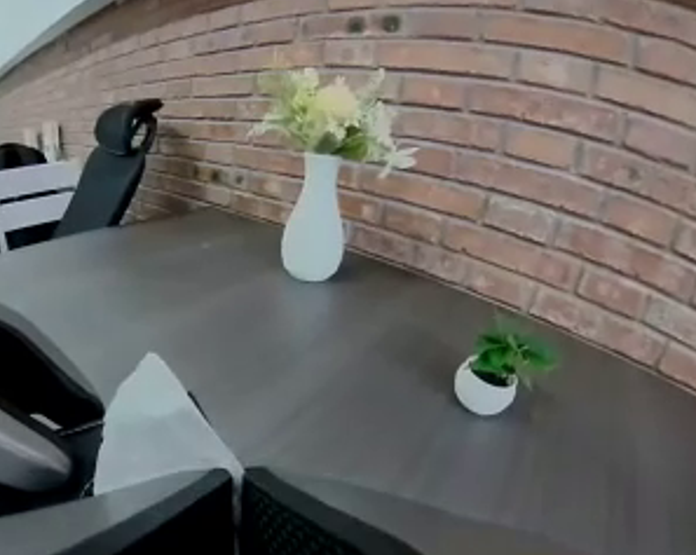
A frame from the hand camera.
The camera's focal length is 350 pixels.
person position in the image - Person not found
pixel of the tissue - (155, 425)
